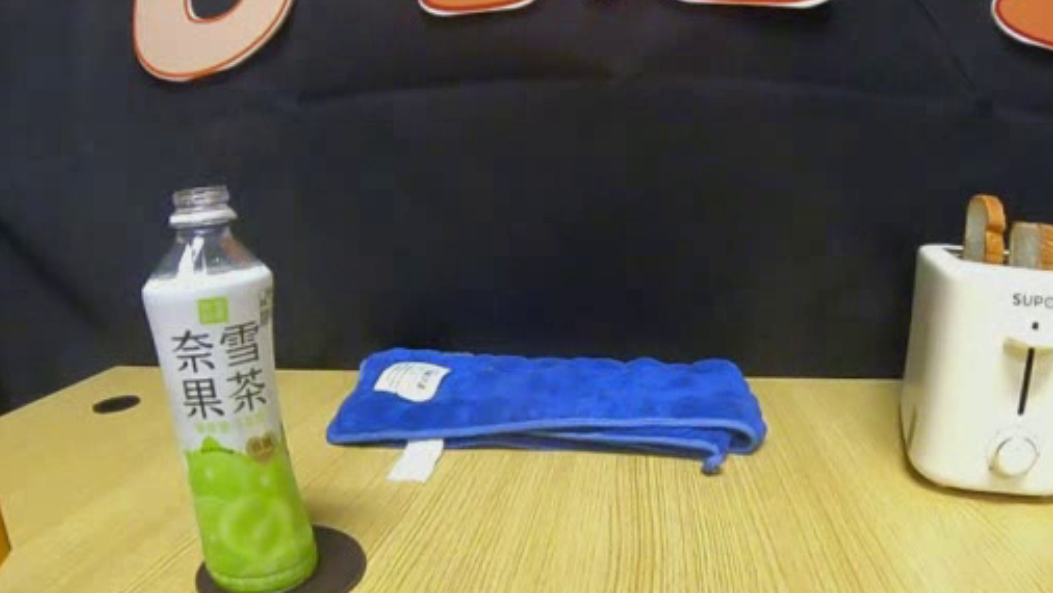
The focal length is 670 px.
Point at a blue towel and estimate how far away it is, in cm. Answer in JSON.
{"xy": [508, 400], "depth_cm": 52.4}
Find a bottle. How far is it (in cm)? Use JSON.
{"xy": [213, 281], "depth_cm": 23.7}
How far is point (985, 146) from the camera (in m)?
0.500
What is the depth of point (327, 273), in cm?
66.1
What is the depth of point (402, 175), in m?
0.607
